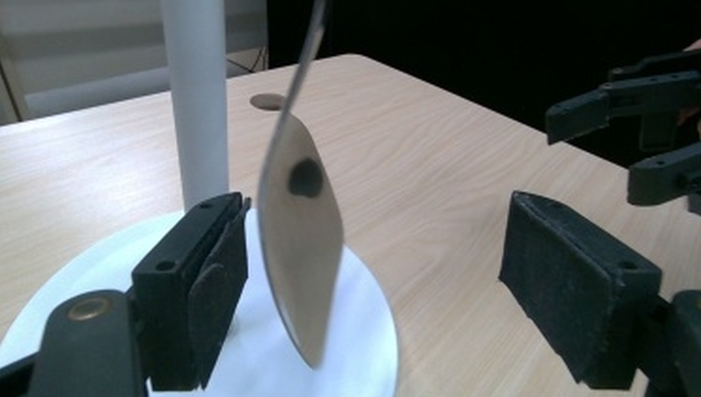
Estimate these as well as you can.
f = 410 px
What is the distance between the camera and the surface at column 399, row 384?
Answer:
23.2cm
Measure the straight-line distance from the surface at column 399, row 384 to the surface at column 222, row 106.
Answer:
17.9cm
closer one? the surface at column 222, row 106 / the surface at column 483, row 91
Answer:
The surface at column 222, row 106
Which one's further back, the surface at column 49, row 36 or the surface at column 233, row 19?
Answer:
The surface at column 233, row 19
